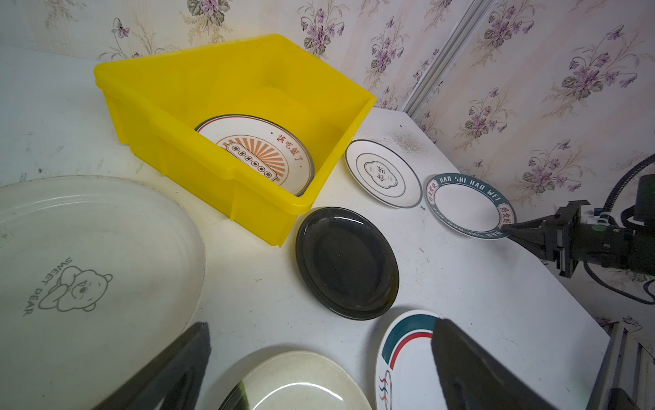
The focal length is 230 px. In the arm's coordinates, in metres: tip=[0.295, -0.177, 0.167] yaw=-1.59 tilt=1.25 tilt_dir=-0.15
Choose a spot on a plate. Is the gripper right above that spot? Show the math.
Plate: pixel (256, 140)
Spot straight below the gripper: (258, 389)
Offset right in the image ≈ -0.060 m
Offset up in the image ≈ 0.302 m
Image right, in the arm's axes = (cos(yaw), sin(yaw)) = (cos(-1.59), sin(-1.59)) = (-0.019, -1.000)
Image up, in the arm's axes = (-sin(yaw), cos(yaw)) = (1.000, -0.019)
Move = offset right * image right + offset up * image up = -0.060 * (-0.019, -1.000) + 0.302 * (1.000, -0.019) = (0.303, 0.054) m
Goal = tip + move = (0.295, -0.177) + (0.303, 0.054) = (0.598, -0.123) m
Distance to move = sqrt(0.303^2 + 0.054^2) = 0.308 m
Lined up (within 0.02 m)? 0.308 >= 0.02, so no
